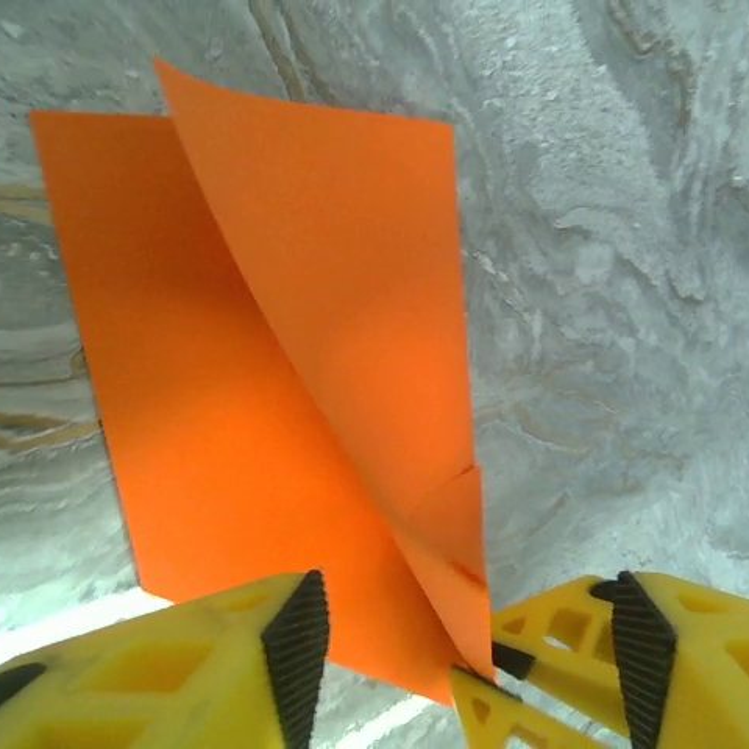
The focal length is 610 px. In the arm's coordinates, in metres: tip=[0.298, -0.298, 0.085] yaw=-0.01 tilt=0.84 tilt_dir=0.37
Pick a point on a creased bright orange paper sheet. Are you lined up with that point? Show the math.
Creased bright orange paper sheet: at (261, 256)
Going straight down, the gripper lands at: (259, 497)
Gap right in the image ~ 0.000 m
Gap up in the image ~ 0.054 m
Image right, in the arm's axes = (cos(yaw), sin(yaw)) = (cos(-0.01), sin(-0.01)) = (1.000, -0.010)
Image up, in the arm's axes = (-sin(yaw), cos(yaw)) = (0.010, 1.000)
Move = gap right * image right + gap up * image up = 0.000 * (1.000, -0.010) + 0.054 * (0.010, 1.000) = (0.001, 0.054) m
Goal = tip + move = (0.298, -0.298) + (0.001, 0.054) = (0.299, -0.244) m
Length of the move = sqrt(0.001**2 + 0.054**2) = 0.054 m
Lined up (within 0.02 m)? 0.054 >= 0.02, so no
